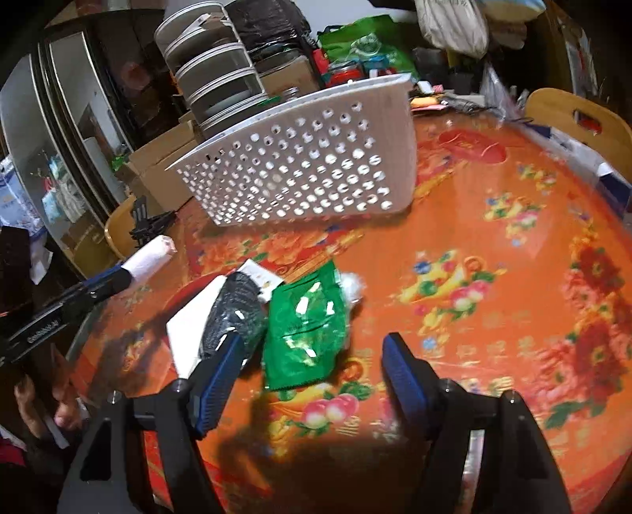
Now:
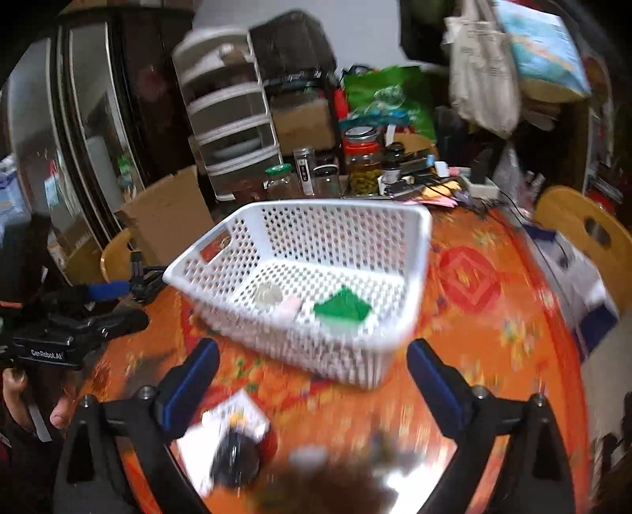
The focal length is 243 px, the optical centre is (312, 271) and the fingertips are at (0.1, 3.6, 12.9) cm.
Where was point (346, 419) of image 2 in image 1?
[378, 249]
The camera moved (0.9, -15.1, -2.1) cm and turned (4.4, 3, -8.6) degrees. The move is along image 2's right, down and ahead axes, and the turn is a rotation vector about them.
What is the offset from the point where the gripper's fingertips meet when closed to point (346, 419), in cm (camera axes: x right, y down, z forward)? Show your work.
Same point in image 1: (378, 249)
Lens distortion: too large to triangulate
Depth by eye ≈ 22.2 cm
Right of the camera ≈ 3.6 cm
Down from the camera ≈ 15.7 cm
From the fingertips = (right, down, depth) − fingertips = (3.6, 15.7, 22.2) − (0.1, 3.6, 12.9) = (3.5, 12.1, 9.3) cm
Between the fingers? no
